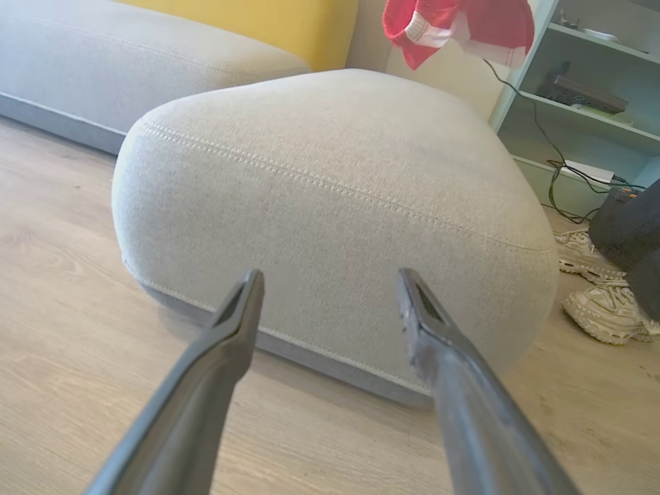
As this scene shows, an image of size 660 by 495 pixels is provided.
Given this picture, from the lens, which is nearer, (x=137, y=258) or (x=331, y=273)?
(x=331, y=273)

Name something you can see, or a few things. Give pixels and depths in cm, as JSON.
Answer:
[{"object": "seat", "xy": [330, 172], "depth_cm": 36.5}]

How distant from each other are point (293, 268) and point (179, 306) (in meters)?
0.217

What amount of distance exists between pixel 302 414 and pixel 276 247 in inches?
10.69

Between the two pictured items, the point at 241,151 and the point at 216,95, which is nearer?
the point at 241,151

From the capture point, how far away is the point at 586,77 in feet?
4.384

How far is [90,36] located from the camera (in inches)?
30.54

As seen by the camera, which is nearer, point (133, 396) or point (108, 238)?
point (133, 396)

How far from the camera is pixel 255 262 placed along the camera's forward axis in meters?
0.405

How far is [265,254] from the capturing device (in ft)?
1.302

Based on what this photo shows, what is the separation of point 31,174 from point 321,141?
84.6cm

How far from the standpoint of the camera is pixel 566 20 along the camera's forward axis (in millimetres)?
1277

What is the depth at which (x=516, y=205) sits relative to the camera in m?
0.373

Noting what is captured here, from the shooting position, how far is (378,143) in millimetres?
408

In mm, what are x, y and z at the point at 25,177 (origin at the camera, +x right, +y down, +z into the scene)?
(-739, -171, 806)

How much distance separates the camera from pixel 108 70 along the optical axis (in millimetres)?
791

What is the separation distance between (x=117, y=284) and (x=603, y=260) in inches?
50.17

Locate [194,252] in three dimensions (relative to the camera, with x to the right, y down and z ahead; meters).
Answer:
(-0.168, 0.006, 0.423)
